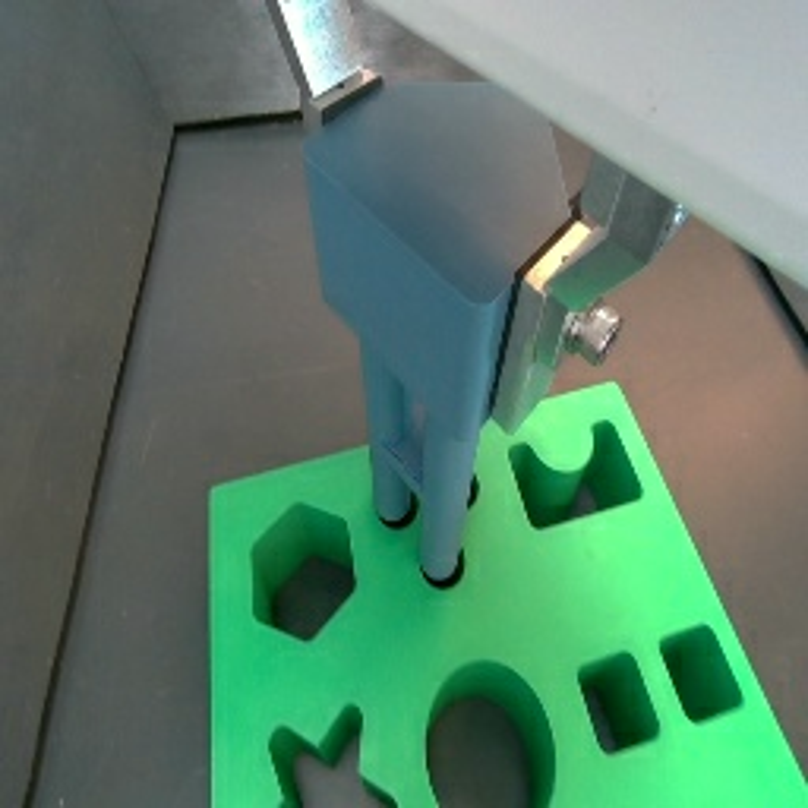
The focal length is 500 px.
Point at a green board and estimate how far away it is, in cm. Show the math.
Pixel: (585, 607)
Opposite edges: (213, 596), (714, 596)
Apparent span = 714 − 213 = 501 px
Actual span ≈ 23.3 cm
Distance = focal length × actual span / apparent span = 500 × 23.3 / 501 = 23.3 cm
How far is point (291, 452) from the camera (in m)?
0.324
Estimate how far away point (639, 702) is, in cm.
21.6
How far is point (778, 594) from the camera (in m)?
0.276
